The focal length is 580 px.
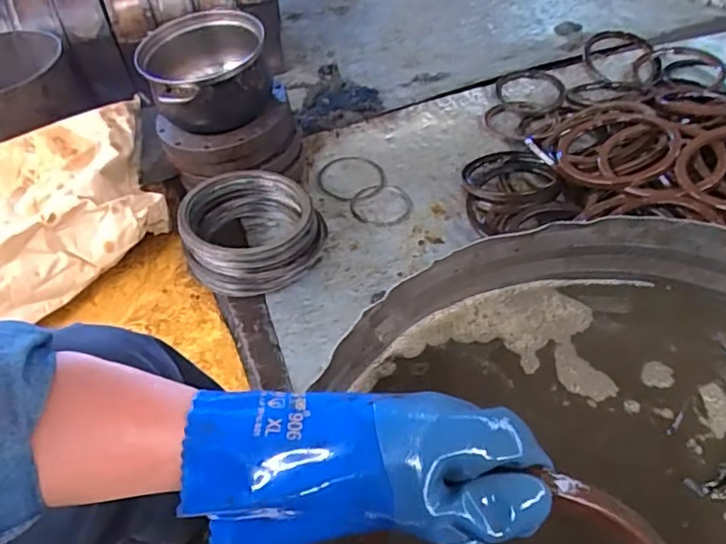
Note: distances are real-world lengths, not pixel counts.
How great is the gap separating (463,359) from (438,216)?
570 millimetres

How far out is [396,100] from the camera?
1385mm

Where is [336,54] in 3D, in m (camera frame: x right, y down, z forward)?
(-0.070, -0.575, 1.534)

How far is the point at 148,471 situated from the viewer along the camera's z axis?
1.061 ft

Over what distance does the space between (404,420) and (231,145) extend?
75.8 cm

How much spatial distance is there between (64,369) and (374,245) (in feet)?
2.401

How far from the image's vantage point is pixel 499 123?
1271 millimetres

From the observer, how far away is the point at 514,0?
1.798 m

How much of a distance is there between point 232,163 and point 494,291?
0.590m

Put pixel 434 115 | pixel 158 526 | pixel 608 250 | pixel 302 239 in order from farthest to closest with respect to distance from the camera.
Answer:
pixel 434 115 → pixel 302 239 → pixel 608 250 → pixel 158 526

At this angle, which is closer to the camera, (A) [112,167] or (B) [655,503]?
(B) [655,503]

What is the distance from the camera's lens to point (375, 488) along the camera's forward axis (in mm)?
321

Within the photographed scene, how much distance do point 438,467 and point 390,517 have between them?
4.0cm

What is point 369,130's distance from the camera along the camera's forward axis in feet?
4.022

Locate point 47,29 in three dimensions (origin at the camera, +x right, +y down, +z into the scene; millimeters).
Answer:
(-654, -503, 1204)

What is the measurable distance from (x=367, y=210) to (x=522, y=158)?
12.75 inches

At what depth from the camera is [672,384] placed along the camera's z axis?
52.9cm

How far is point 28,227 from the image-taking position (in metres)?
0.891

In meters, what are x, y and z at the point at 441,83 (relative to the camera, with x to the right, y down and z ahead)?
(0.195, -0.468, 1.440)

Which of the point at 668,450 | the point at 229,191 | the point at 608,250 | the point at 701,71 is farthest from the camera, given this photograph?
the point at 701,71

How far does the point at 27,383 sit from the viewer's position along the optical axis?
30.2 cm

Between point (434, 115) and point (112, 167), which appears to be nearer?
point (112, 167)

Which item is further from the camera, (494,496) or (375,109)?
(375,109)
